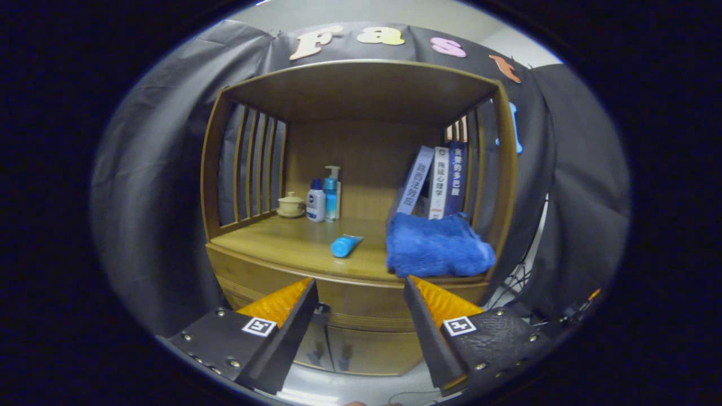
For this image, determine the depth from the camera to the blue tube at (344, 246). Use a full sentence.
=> The depth of the blue tube at (344, 246) is 30.9 cm.
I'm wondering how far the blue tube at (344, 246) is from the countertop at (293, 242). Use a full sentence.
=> Going straight from the countertop at (293, 242) to the blue tube at (344, 246) covers 12.1 cm.
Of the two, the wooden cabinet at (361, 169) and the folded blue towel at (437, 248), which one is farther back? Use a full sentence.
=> Seen from the camera, of the wooden cabinet at (361, 169) and the folded blue towel at (437, 248) the further one is the wooden cabinet.
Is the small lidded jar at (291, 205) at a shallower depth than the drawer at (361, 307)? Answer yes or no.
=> No
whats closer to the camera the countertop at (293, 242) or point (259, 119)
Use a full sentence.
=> Looking at the countertop at (293, 242) and point (259, 119), the camera sits closer to the countertop at (293, 242).
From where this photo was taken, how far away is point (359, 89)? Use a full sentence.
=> The range from the camera to point (359, 89) is 31.5 cm.
